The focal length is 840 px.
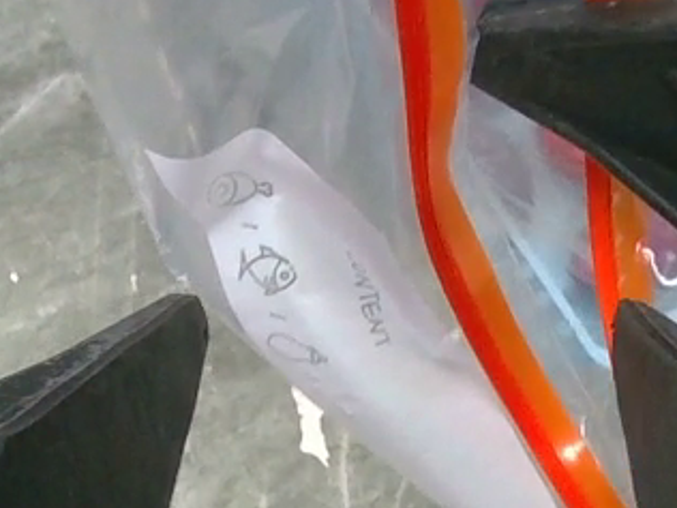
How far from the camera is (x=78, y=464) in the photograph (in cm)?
10.4

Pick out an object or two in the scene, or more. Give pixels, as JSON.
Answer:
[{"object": "clear zip-top bag", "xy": [217, 63]}]

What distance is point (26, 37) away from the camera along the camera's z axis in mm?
400

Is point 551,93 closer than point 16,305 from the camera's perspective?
Yes

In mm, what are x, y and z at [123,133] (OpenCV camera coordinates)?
(-98, -56, 398)

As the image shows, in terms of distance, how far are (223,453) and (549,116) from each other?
0.261 meters

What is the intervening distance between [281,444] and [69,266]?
118mm

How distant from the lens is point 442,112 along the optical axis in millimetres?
152

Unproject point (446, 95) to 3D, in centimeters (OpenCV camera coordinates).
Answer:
(2.0, -2.9, 15.0)

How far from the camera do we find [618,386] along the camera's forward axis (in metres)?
0.132

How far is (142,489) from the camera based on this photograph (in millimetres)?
127

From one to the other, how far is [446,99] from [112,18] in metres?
0.306

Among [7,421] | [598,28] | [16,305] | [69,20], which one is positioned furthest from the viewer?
[69,20]

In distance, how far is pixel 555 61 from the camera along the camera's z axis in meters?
0.133

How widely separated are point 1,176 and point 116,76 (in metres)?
0.071

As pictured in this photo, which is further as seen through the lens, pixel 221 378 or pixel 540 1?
pixel 221 378

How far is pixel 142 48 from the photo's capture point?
41.4 cm

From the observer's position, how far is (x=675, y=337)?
0.406 feet
